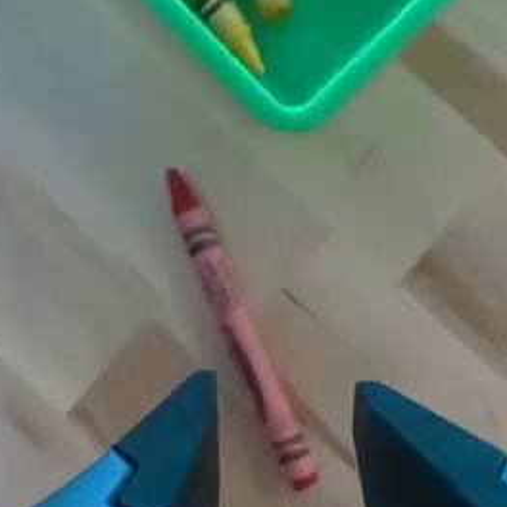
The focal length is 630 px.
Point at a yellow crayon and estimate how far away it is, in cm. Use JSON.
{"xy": [217, 6], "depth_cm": 15.5}
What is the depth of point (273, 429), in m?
0.172
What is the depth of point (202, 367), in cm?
17.5
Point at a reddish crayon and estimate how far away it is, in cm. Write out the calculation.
Position in the image: (204, 246)
Edges: (171, 169), (307, 487)
Size in pixels = √((307 − 171)² + (487 − 169)²) = 346 px
True size ≈ 9.5 cm
Depth = focal length × true size ÷ size in pixels = 630 × 9.5 ÷ 346 = 17.3 cm
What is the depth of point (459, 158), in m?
0.166
